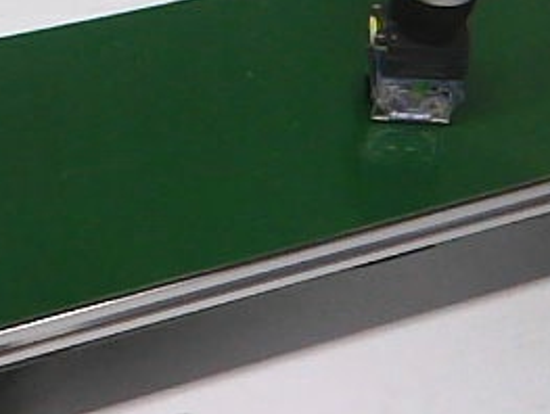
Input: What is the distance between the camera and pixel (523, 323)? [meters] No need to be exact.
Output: 0.45
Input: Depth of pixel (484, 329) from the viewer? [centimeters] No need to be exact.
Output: 45
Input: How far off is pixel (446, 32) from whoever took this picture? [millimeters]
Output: 396
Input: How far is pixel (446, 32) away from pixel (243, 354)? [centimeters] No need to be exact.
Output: 15
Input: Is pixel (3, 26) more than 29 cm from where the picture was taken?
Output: yes
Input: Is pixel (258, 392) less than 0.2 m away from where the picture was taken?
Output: no
